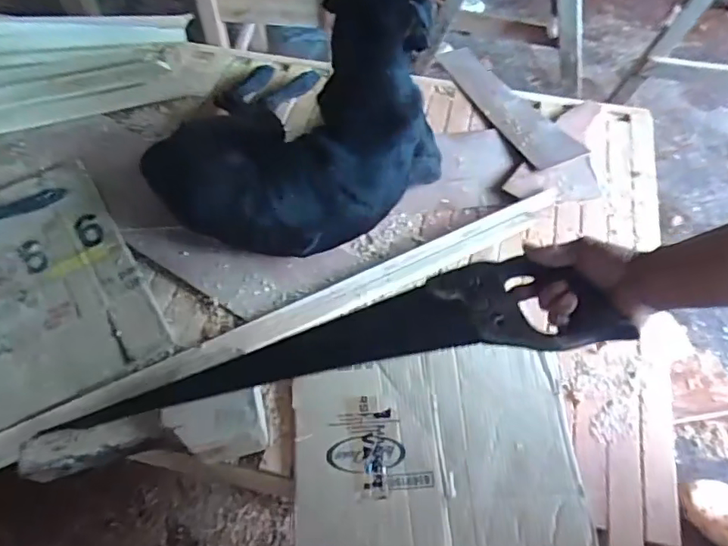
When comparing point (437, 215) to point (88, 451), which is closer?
point (88, 451)

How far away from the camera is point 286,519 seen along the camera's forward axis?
45.61 inches

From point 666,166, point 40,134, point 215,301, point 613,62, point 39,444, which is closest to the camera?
point 39,444

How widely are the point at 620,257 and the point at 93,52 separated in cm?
117.1

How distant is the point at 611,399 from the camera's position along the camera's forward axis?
0.835m

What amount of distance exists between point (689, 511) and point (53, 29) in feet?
5.559

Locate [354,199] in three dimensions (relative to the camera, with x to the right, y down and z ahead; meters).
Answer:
(-0.015, -0.114, 0.880)

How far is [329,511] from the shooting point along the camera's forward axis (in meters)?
0.733

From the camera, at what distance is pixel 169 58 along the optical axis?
1.304 meters

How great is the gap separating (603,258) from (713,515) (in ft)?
2.927

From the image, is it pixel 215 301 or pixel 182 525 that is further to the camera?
pixel 182 525

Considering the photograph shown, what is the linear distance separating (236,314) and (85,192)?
0.360 m

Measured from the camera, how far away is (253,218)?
0.893 meters

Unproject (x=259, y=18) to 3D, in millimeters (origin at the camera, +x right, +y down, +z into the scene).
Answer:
(-284, -694, 1552)

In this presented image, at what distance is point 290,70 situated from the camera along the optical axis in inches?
49.73

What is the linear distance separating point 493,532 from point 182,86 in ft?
3.421

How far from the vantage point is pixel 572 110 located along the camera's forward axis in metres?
1.167

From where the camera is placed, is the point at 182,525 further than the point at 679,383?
No

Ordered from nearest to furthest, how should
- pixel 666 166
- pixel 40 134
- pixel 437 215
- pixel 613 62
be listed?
pixel 437 215, pixel 40 134, pixel 666 166, pixel 613 62

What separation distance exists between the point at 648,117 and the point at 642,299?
2.578 feet

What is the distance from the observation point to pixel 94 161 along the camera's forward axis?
1.096m

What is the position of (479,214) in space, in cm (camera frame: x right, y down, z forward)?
(21.0, -10.7, 103.7)

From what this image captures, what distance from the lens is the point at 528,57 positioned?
6.337ft
